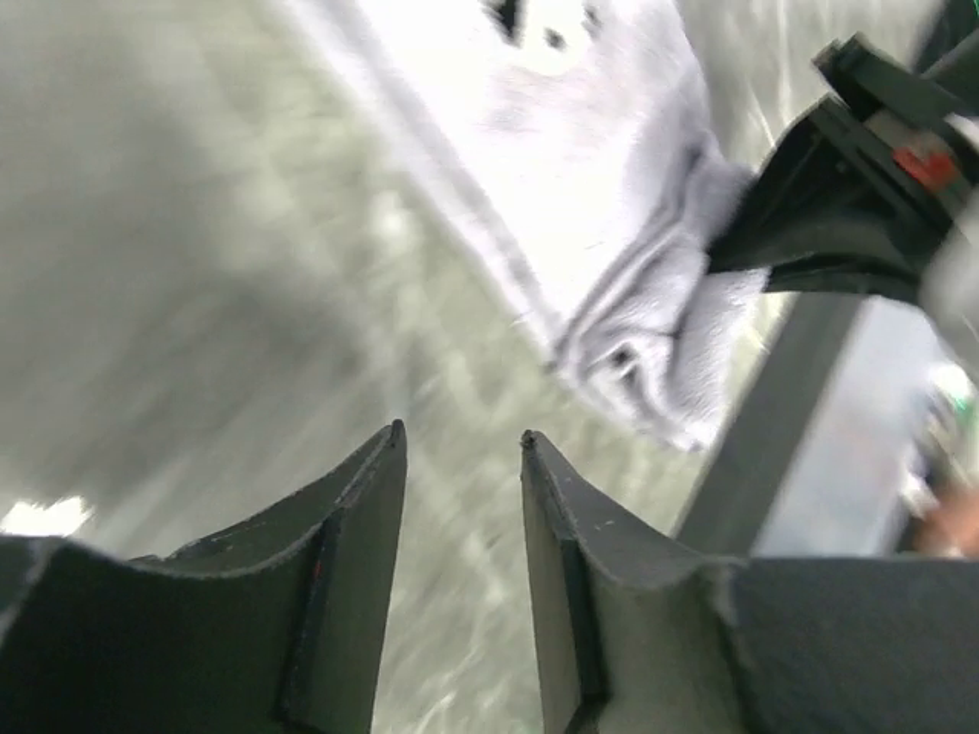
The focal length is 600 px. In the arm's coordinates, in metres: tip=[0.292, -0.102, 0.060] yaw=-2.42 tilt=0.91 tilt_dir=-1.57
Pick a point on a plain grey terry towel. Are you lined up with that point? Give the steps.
Plain grey terry towel: pixel (566, 153)
Spot straight below the gripper: (363, 395)
Offset right in the image ≈ 0.087 m
Offset up in the image ≈ 0.078 m
Image right, in the arm's axes = (cos(yaw), sin(yaw)) = (cos(-2.42), sin(-2.42)) = (-0.751, -0.661)
Image up, in the arm's axes = (-sin(yaw), cos(yaw)) = (0.661, -0.751)
Move = offset right * image right + offset up * image up = 0.087 * (-0.751, -0.661) + 0.078 * (0.661, -0.751) = (-0.014, -0.116) m
Target = tip + move = (0.292, -0.102) + (-0.014, -0.116) = (0.278, -0.218) m
Length of the move = sqrt((-0.014)^2 + (-0.116)^2) = 0.117 m
Lined up (within 0.02 m)? 0.117 >= 0.02, so no
